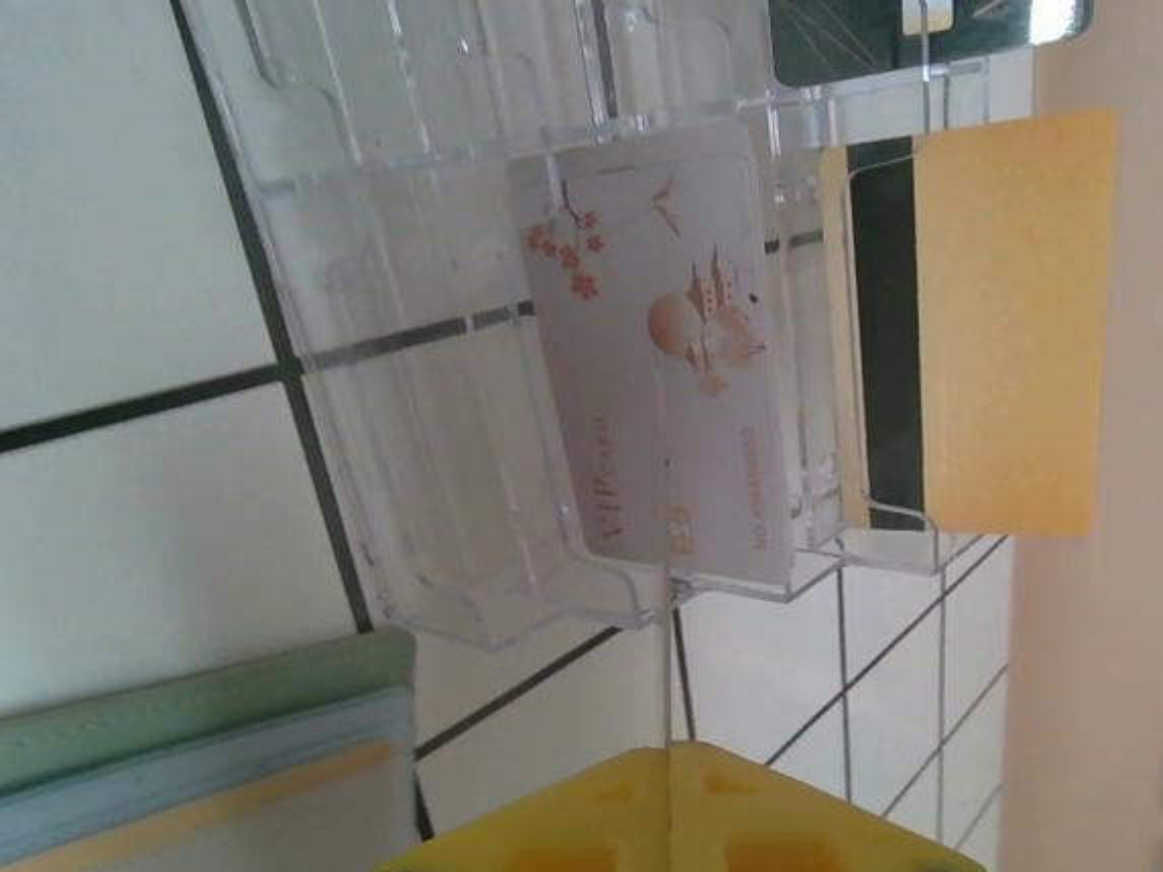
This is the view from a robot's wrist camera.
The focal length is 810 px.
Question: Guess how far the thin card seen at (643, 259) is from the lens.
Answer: I'd estimate 15.2 centimetres.

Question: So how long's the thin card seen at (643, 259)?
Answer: About 9.0 centimetres, I think.

